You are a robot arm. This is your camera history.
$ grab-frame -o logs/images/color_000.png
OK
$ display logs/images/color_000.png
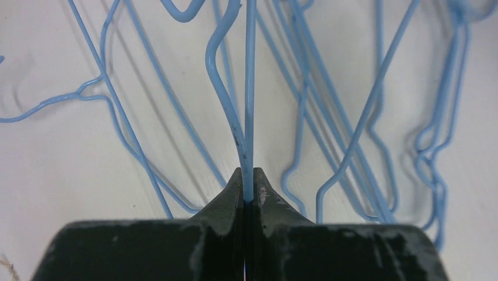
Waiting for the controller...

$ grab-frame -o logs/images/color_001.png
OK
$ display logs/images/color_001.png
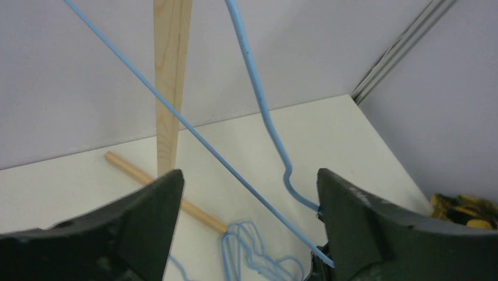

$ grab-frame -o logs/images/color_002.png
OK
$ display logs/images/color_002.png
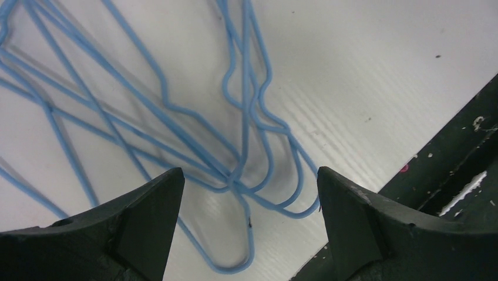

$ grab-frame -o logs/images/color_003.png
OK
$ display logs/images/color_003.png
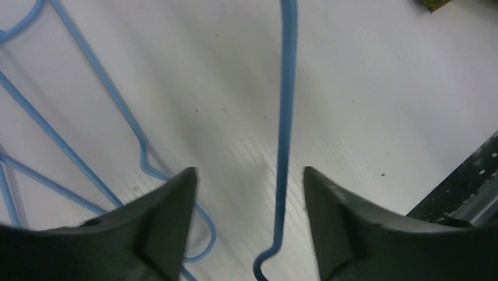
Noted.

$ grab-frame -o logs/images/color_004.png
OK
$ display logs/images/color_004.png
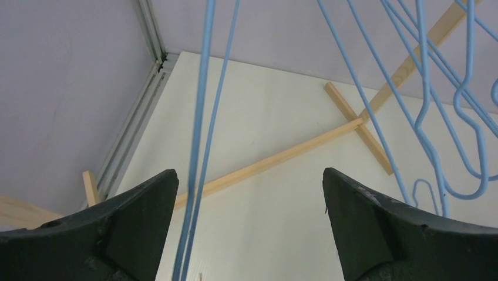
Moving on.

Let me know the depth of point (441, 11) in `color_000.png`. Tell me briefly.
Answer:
The camera is separated from point (441, 11) in `color_000.png` by 20.8 cm.
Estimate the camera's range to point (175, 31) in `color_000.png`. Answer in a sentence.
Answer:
In camera coordinates, point (175, 31) in `color_000.png` has a depth of 22.8 cm.
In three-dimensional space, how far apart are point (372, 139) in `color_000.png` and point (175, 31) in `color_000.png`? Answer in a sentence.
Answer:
The vector from point (372, 139) in `color_000.png` to point (175, 31) in `color_000.png` has a length of 19.7 cm.
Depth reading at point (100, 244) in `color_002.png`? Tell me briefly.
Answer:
The camera is separated from point (100, 244) in `color_002.png` by 6.8 cm.
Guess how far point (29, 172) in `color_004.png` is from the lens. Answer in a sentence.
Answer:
Point (29, 172) in `color_004.png` has a depth from the camera of 38.9 cm.
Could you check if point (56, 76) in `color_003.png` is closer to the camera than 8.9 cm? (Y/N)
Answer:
N
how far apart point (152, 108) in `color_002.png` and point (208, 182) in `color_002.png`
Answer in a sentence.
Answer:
Measured in 3D, the distance from point (152, 108) in `color_002.png` to point (208, 182) in `color_002.png` is 6.5 cm.
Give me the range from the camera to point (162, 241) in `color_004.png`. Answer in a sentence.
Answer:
Relative to the camera, point (162, 241) in `color_004.png` sits at a depth of 12.2 cm.
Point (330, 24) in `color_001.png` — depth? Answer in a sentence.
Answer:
Looking through the camera, point (330, 24) in `color_001.png` is about 49.4 cm away.
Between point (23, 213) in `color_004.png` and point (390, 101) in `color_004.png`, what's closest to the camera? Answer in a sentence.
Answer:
The nearer to the camera, of point (23, 213) in `color_004.png` and point (390, 101) in `color_004.png`, is point (23, 213) in `color_004.png`.
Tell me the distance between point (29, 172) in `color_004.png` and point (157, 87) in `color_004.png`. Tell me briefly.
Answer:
Straight-line distance, point (29, 172) in `color_004.png` to point (157, 87) in `color_004.png`: 34.1 cm.
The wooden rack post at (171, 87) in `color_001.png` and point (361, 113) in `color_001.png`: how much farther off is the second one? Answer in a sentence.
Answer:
The extra depth of point (361, 113) in `color_001.png` over the wooden rack post at (171, 87) in `color_001.png` is 52.6 cm.
